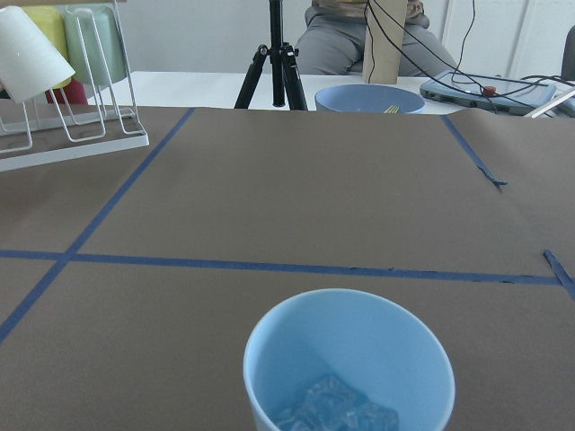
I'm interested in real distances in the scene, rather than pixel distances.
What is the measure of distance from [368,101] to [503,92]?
435mm

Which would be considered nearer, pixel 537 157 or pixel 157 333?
pixel 157 333

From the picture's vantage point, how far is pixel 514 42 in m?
2.371

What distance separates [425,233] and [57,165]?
1.384 feet

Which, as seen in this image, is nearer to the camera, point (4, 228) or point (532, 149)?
point (4, 228)

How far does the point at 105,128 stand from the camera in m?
0.588

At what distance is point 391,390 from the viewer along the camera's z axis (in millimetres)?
184

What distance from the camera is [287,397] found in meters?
0.191

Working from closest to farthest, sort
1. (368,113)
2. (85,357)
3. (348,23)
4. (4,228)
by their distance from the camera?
(85,357), (4,228), (368,113), (348,23)

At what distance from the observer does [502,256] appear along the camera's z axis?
1.154 feet

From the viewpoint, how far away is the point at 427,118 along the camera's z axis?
2.120ft

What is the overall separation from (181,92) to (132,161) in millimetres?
685

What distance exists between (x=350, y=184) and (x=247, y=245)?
0.509ft

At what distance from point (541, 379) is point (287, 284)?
0.174 m

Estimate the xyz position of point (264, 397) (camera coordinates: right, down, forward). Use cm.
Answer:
(-1.0, 7.8, 18.2)

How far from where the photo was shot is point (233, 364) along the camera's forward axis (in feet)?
0.849

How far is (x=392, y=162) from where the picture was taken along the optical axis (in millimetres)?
509

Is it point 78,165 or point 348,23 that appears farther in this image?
point 348,23

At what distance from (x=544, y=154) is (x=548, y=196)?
4.71 inches

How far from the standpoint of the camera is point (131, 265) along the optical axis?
33.9 centimetres

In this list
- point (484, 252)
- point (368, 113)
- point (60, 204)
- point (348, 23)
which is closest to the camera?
point (484, 252)

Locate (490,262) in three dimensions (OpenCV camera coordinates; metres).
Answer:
(0.167, 0.037, 0.345)

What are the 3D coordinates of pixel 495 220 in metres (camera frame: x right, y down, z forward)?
(0.198, 0.002, 0.400)
